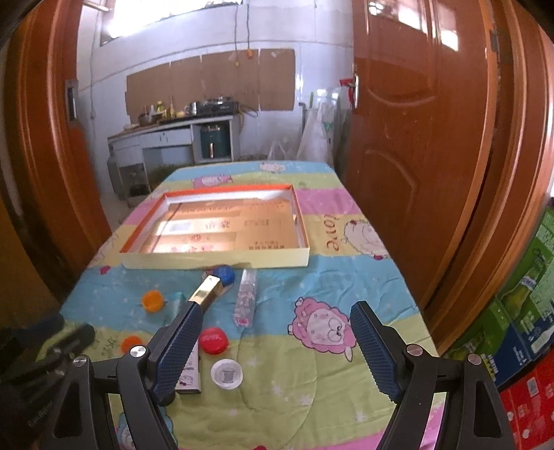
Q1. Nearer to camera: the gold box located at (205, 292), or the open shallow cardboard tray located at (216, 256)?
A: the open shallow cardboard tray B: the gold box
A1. B

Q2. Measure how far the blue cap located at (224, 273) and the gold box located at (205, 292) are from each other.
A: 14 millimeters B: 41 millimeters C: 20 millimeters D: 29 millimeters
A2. B

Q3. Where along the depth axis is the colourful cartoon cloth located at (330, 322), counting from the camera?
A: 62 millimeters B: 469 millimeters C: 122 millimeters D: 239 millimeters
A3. D

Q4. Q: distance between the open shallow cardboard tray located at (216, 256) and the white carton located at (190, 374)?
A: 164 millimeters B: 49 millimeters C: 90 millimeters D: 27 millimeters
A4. A

